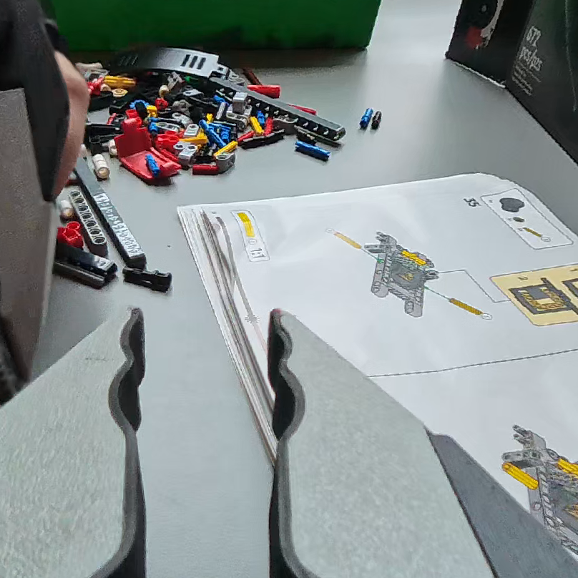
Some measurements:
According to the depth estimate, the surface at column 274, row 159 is 38.4 cm from the camera.
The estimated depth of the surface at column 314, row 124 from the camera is 40.8 cm.
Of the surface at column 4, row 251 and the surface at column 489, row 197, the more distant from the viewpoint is the surface at column 489, row 197.
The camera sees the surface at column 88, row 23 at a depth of 48.7 cm.
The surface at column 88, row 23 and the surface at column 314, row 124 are 22.5 cm apart.
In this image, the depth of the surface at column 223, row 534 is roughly 18.0 cm.
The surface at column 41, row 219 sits 19.4 cm from the camera.
